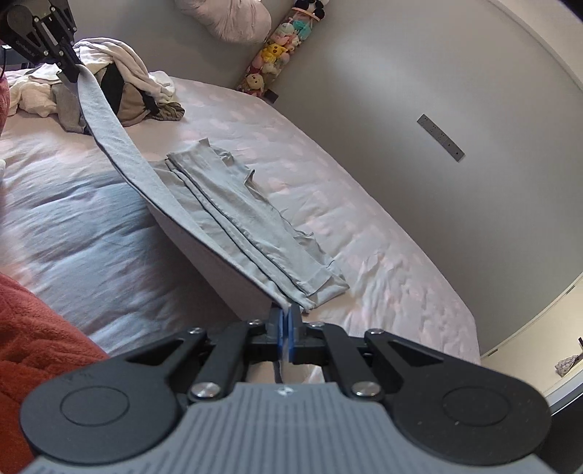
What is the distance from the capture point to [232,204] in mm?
568

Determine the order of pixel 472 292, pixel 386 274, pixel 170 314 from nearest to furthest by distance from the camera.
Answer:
pixel 170 314
pixel 386 274
pixel 472 292

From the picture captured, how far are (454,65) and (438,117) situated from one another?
1.580 feet

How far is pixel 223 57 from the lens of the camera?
1.80 m

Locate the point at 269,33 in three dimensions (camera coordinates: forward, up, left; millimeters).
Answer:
(1837, 1831, 147)

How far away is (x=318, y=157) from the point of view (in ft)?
3.93

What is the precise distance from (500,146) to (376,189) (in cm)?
109.6

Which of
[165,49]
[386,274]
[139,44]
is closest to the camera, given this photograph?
[386,274]

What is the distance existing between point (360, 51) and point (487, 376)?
7.888ft

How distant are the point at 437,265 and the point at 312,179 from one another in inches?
59.98

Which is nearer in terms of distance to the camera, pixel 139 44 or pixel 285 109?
pixel 139 44

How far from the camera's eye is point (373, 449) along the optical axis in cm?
3.7

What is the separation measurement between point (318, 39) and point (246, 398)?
2590mm

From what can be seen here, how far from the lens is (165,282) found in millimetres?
357

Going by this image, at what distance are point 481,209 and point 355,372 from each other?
2.17 m

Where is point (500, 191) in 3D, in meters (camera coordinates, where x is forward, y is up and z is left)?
(1.542, 0.398, -1.607)

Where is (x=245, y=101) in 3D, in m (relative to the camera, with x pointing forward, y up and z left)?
(1.228, 0.722, 0.209)

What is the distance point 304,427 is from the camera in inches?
1.76

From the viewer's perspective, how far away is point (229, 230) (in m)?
0.51

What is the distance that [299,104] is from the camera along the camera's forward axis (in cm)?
215.3

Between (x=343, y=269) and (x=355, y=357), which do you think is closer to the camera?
(x=355, y=357)

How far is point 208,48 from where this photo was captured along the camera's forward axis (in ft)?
5.33
